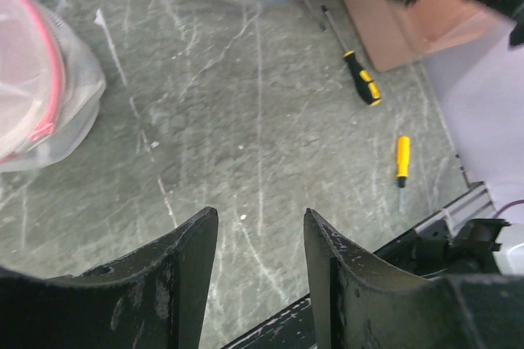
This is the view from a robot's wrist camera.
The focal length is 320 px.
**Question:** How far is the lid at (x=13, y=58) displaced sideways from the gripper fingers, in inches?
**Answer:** Something like 7.6 inches to the left.

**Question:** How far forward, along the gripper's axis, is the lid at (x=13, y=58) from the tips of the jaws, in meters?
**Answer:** Estimated 0.135 meters.

